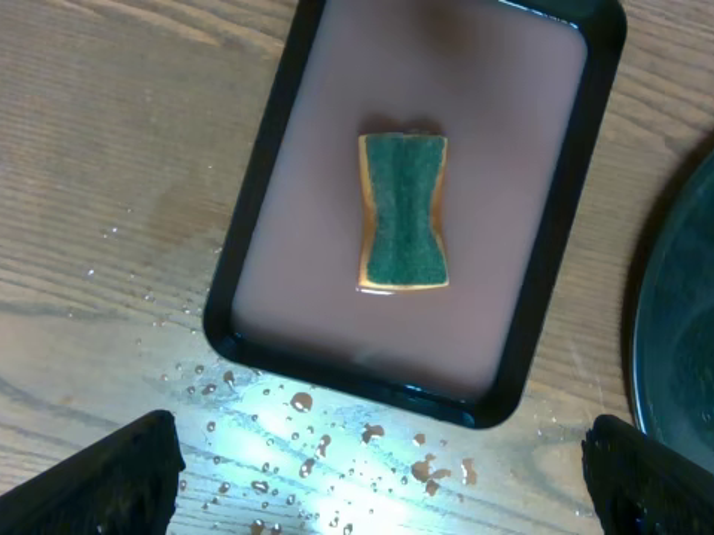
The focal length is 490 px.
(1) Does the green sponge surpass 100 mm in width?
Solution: no
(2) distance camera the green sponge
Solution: 285 mm
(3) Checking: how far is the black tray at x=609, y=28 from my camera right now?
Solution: 311 mm
